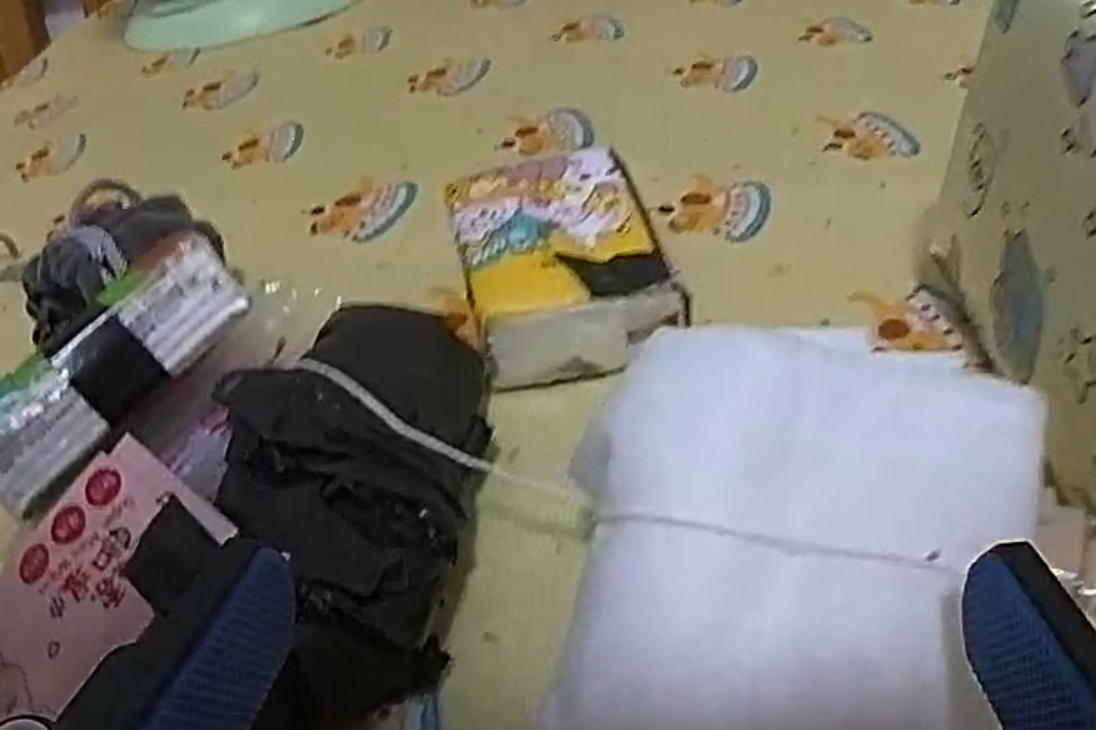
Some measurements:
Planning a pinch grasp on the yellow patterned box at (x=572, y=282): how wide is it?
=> About 50 mm, judging by the image.
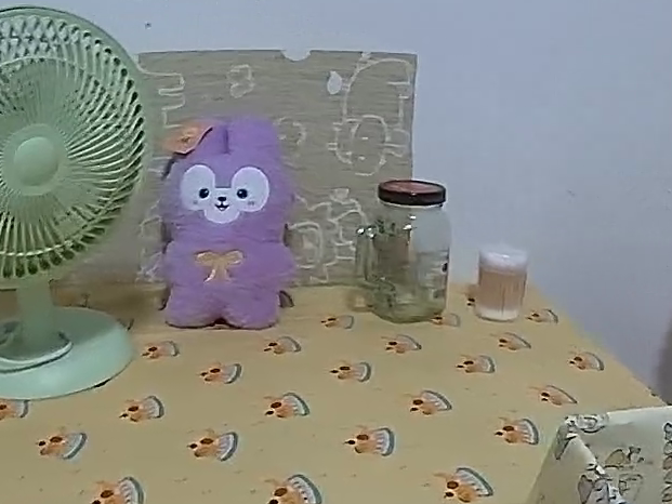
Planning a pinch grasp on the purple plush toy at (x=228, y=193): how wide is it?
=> About 126 mm, judging by the image.
